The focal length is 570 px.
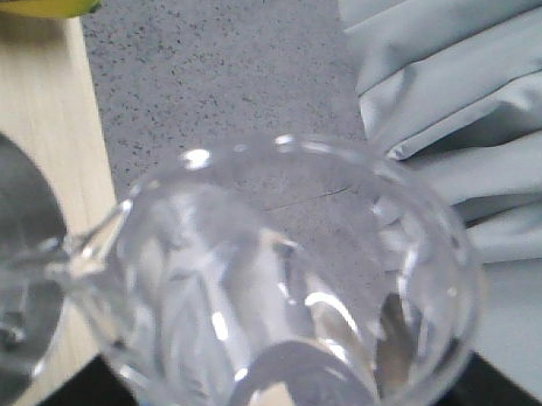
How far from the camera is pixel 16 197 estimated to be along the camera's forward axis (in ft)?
0.314

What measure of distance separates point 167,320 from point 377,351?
1.48 inches

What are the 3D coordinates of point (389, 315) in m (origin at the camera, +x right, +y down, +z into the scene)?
(0.021, 0.020, 0.104)

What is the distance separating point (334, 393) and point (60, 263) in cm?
5.0

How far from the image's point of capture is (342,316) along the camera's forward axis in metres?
0.096

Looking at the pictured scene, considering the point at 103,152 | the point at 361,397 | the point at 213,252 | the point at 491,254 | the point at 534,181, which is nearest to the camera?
the point at 361,397

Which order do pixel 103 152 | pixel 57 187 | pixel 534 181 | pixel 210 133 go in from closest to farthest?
pixel 57 187
pixel 103 152
pixel 210 133
pixel 534 181

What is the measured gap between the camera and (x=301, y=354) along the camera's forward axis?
0.287 ft

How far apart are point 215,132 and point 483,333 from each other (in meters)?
0.323

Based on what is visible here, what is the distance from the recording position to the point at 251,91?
389 mm

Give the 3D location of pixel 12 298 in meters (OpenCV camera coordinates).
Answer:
(-0.042, 0.015, 0.095)

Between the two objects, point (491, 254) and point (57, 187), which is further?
point (491, 254)

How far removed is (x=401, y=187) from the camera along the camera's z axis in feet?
0.720

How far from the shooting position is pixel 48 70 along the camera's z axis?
23.6cm

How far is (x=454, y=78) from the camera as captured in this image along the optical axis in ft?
1.566

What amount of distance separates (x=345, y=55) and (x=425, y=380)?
47.7 cm

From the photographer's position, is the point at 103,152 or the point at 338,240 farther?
the point at 103,152

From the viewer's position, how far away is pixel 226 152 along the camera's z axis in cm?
12.2

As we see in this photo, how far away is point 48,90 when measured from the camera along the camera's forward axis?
234mm

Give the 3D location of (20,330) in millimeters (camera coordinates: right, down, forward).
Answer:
(-39, 20, 92)

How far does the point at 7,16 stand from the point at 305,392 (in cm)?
20.3

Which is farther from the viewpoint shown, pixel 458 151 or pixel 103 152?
pixel 458 151

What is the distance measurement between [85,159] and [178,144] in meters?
0.081
